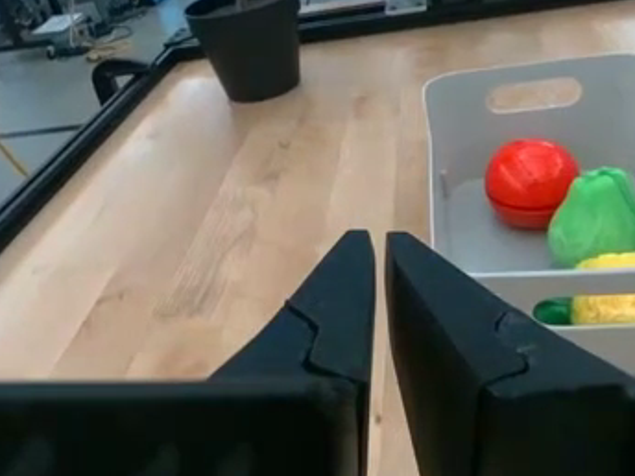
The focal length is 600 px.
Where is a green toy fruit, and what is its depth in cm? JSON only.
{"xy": [604, 224], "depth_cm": 27.8}
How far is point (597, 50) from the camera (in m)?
0.560
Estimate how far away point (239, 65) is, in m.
0.589
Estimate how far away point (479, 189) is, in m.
0.400
